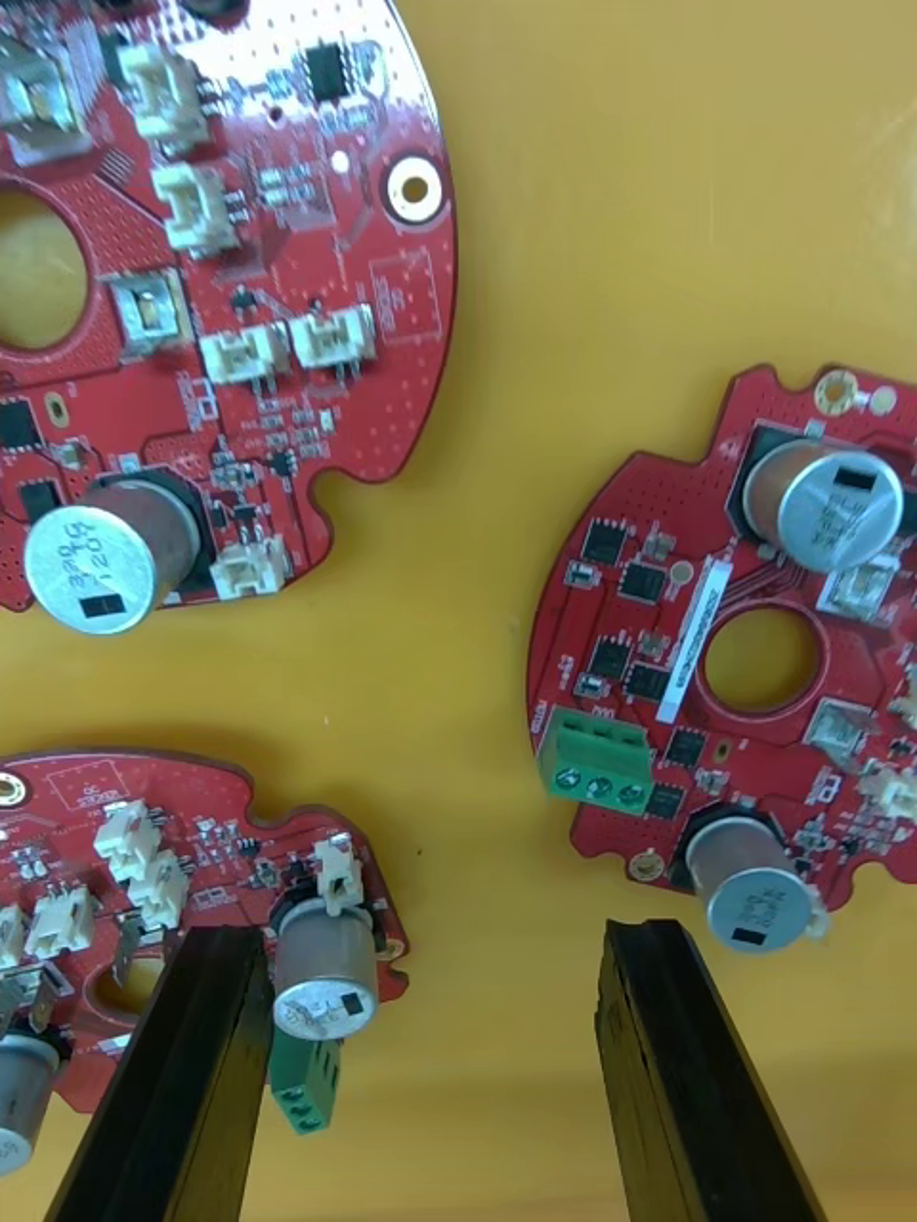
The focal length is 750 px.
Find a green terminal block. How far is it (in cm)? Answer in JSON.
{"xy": [581, 757], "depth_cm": 11.4}
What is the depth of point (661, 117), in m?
0.099
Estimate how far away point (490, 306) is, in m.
0.105
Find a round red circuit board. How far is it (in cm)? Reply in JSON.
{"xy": [329, 163], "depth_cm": 8.5}
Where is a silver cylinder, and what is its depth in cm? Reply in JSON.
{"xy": [104, 562], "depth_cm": 8.6}
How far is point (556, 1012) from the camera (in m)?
0.153
